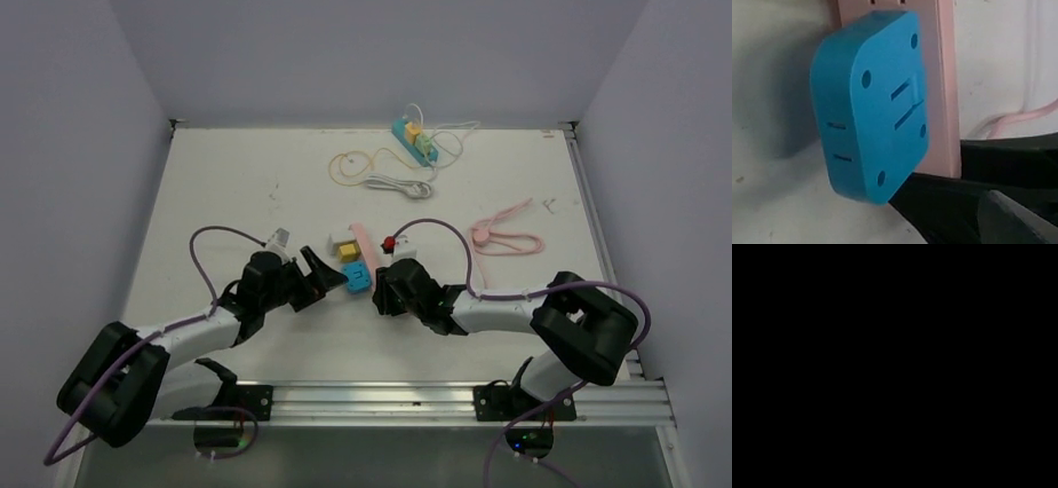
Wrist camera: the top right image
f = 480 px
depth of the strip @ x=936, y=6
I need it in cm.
18.6 centimeters
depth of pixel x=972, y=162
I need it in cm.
25.5 centimeters
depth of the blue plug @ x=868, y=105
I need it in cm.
16.7 centimeters
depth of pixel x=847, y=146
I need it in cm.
16.7 centimeters
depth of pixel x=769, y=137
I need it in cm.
18.9 centimeters
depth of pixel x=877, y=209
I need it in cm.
26.1 centimeters
